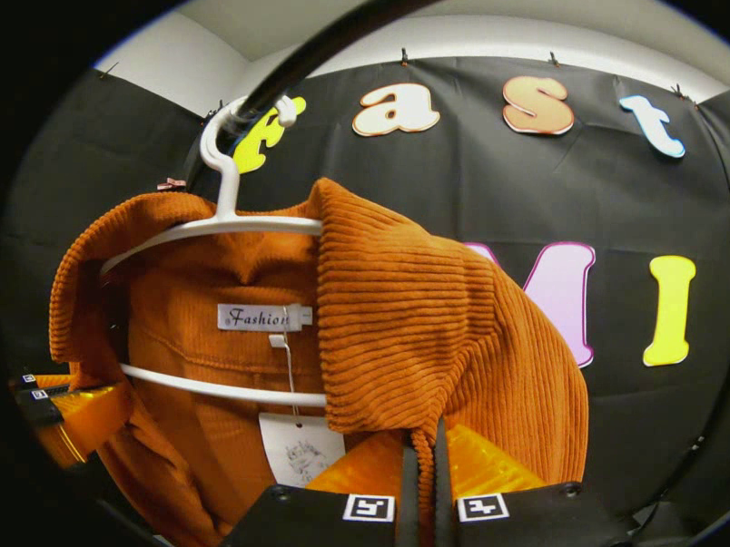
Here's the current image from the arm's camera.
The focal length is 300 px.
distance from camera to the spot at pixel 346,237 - 4.3 in
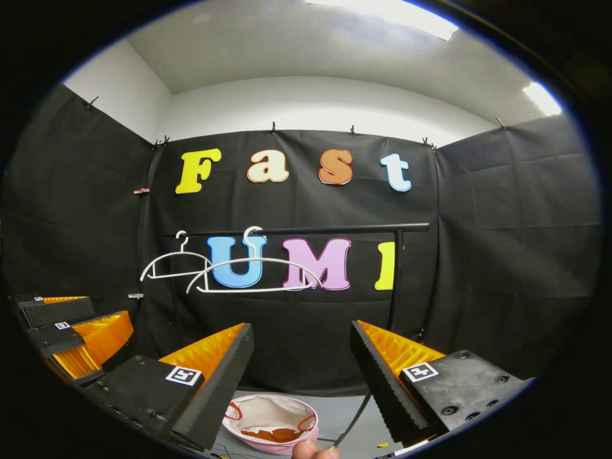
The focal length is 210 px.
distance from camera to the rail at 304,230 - 18.3 in
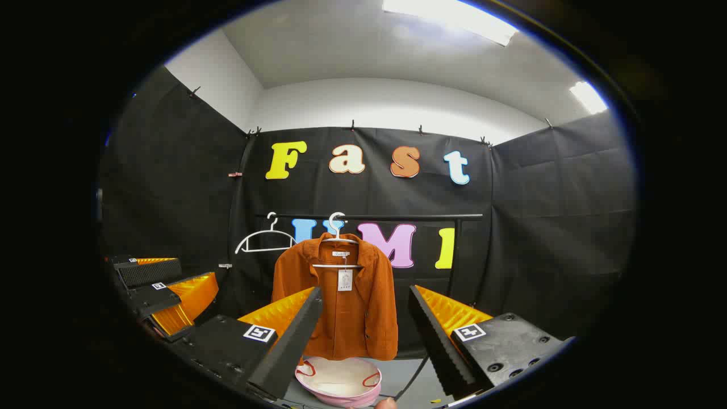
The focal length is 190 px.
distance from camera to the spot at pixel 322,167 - 44.3 in
